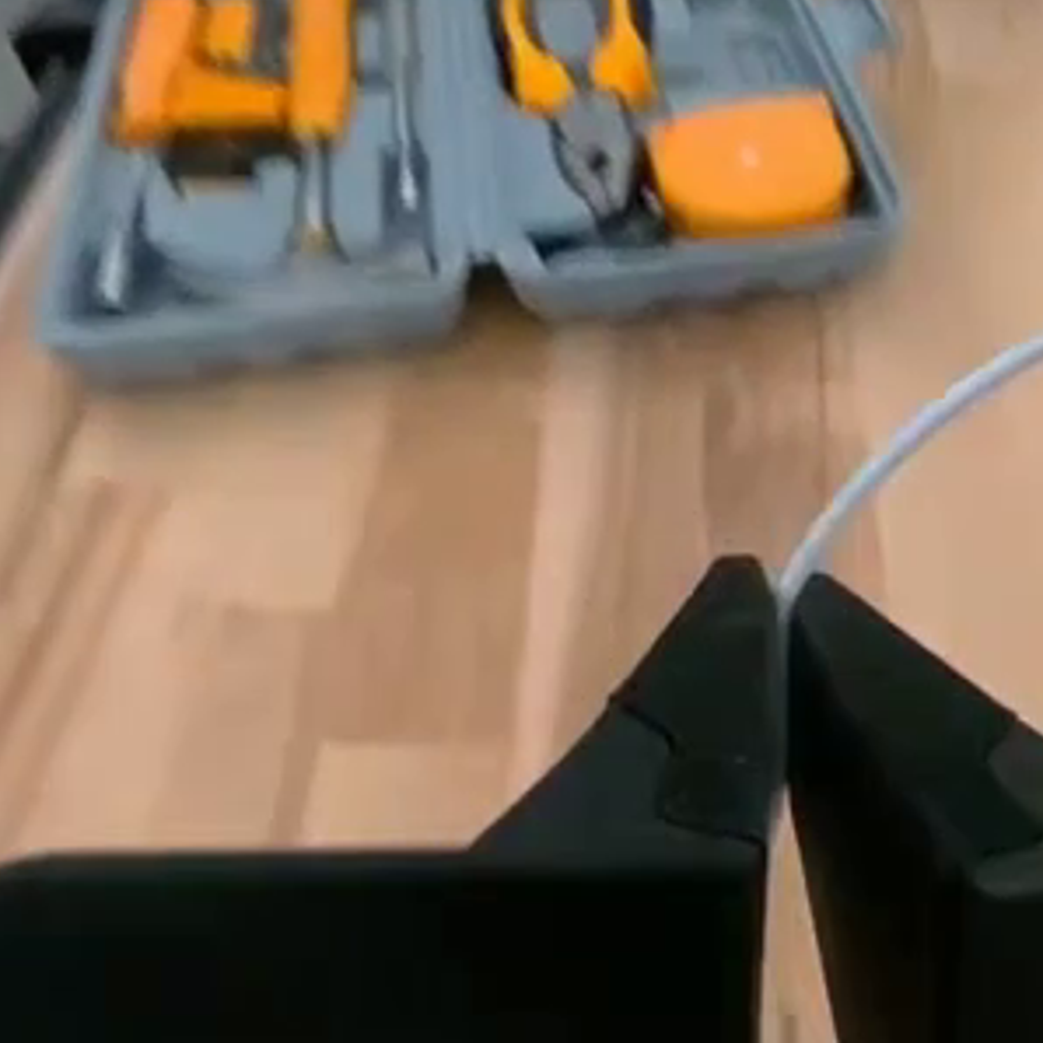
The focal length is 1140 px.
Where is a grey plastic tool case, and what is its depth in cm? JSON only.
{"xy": [257, 309], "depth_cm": 30.8}
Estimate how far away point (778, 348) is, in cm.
32.4
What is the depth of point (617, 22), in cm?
38.7
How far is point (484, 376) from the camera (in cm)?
32.0
